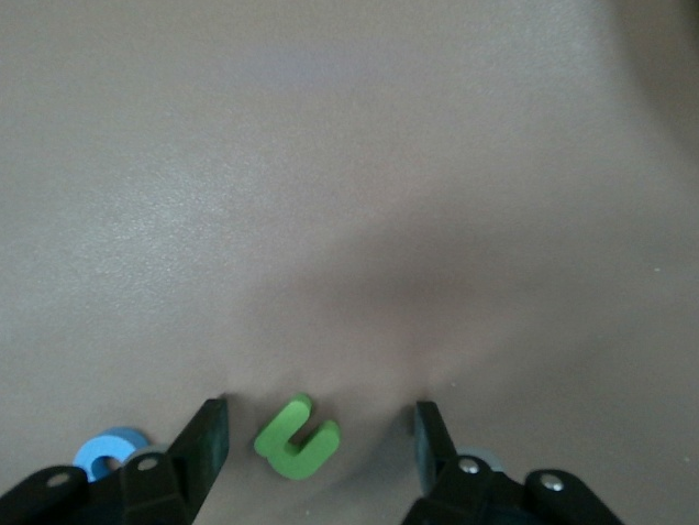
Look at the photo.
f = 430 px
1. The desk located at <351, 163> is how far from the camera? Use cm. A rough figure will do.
15
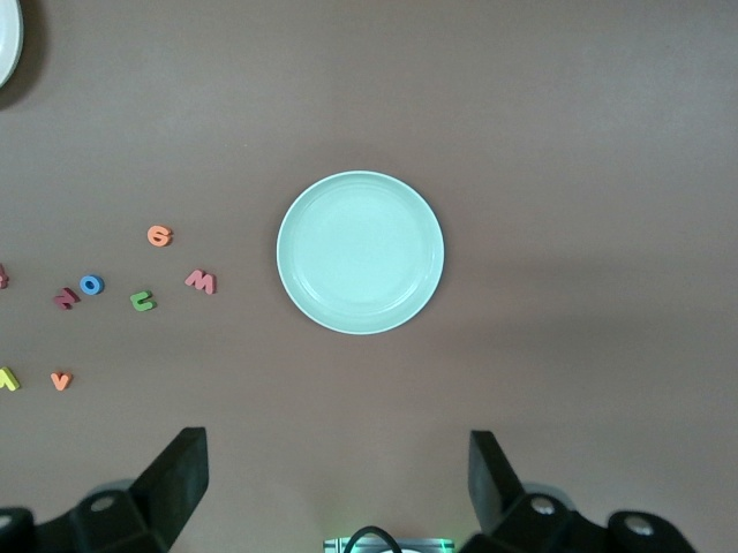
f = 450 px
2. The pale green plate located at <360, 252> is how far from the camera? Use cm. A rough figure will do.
55
